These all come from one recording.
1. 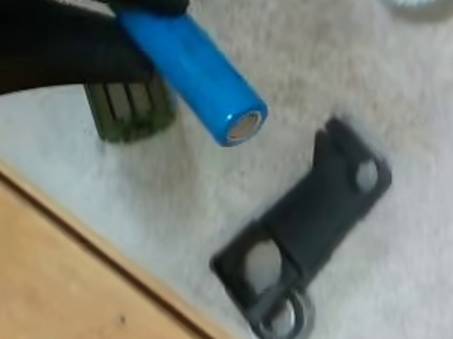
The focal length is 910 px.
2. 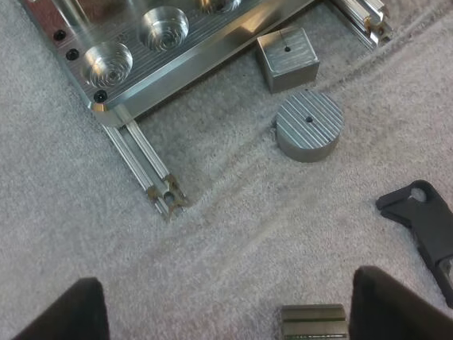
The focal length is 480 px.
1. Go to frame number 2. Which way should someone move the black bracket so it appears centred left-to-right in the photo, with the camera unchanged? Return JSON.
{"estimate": "left"}
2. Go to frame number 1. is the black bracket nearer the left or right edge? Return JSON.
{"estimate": "right"}
